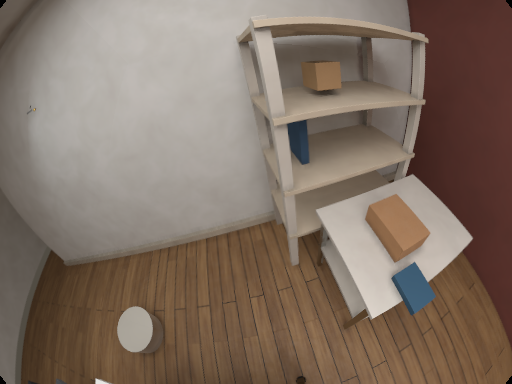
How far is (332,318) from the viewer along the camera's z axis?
1.126 m

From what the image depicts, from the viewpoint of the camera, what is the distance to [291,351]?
3.296 ft

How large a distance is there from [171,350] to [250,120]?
1993 millimetres

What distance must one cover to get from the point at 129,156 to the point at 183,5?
3.948ft

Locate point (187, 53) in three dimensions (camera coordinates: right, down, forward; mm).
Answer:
(-445, -900, 948)

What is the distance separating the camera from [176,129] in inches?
49.76

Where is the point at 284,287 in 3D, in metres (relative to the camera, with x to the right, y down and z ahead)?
(0.235, 0.788, 1.419)

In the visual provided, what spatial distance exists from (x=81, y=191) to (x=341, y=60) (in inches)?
103.74

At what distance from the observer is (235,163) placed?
1549mm

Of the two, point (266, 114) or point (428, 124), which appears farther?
point (428, 124)

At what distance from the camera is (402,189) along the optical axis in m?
1.047

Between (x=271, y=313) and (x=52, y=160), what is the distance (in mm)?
2439

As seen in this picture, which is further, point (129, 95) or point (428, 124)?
point (428, 124)

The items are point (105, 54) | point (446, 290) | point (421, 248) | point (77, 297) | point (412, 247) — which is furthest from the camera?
point (77, 297)

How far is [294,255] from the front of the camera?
144.1 cm

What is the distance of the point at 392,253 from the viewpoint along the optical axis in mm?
734

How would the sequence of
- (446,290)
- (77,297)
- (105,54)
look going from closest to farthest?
(105,54) < (446,290) < (77,297)

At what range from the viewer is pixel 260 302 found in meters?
1.357

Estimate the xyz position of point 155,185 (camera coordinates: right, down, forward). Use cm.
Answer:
(-88.6, -5.7, 151.2)

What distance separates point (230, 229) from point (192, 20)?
188.7 centimetres

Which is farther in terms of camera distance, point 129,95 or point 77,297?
point 77,297

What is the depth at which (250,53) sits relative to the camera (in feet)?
3.060

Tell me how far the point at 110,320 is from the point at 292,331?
6.181ft
